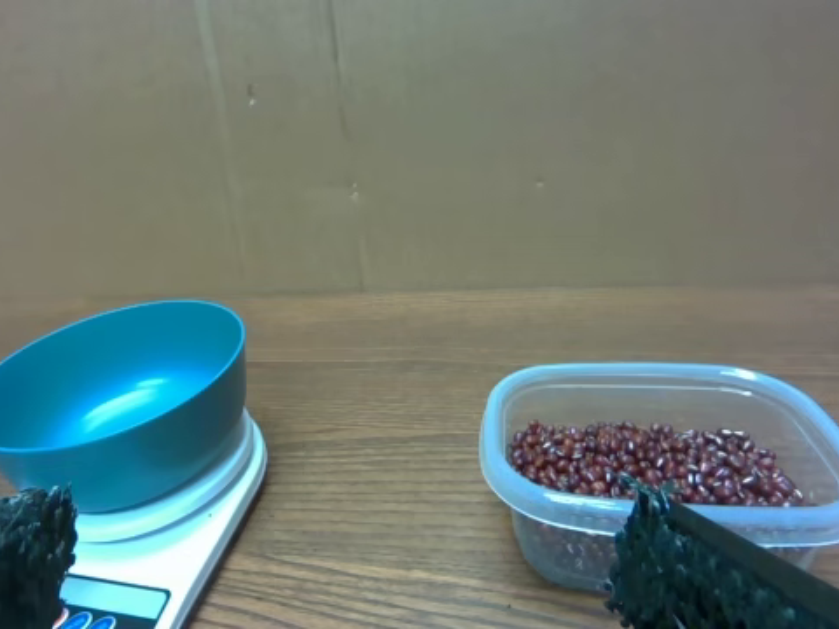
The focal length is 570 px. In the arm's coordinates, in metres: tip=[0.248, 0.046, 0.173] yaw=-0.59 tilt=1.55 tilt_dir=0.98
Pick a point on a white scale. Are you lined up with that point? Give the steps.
White scale: at (177, 526)
Where the gripper would land if lowered vertically: below the image
Gap right in the image: about -0.122 m
Gap up in the image: about 0.165 m
Image right, in the arm's axes = (cos(yaw), sin(yaw)) = (cos(-0.59), sin(-0.59)) = (0.831, -0.556)
Image up, in the arm's axes = (-sin(yaw), cos(yaw)) = (0.556, 0.831)
Move = gap right * image right + gap up * image up = -0.122 * (0.831, -0.556) + 0.165 * (0.556, 0.831) = (-0.010, 0.205) m
Goal = tip + move = (0.248, 0.046) + (-0.010, 0.205) = (0.238, 0.251) m
Length of the move = sqrt((-0.010)^2 + 0.205^2) = 0.205 m
Lined up (within 0.02 m)? 0.205 >= 0.02, so no
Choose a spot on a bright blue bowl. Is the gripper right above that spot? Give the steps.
Bright blue bowl: at (110, 400)
Where the gripper would land if lowered vertically: below the image
Gap right in the image: about -0.198 m
Gap up in the image: about 0.271 m
Image right, in the arm's axes = (cos(yaw), sin(yaw)) = (cos(-0.59), sin(-0.59)) = (0.831, -0.556)
Image up, in the arm's axes = (-sin(yaw), cos(yaw)) = (0.556, 0.831)
Move = gap right * image right + gap up * image up = -0.198 * (0.831, -0.556) + 0.271 * (0.556, 0.831) = (-0.014, 0.335) m
Goal = tip + move = (0.248, 0.046) + (-0.014, 0.335) = (0.234, 0.381) m
Length of the move = sqrt((-0.014)^2 + 0.335^2) = 0.335 m
Lined up (within 0.02 m)? 0.335 >= 0.02, so no
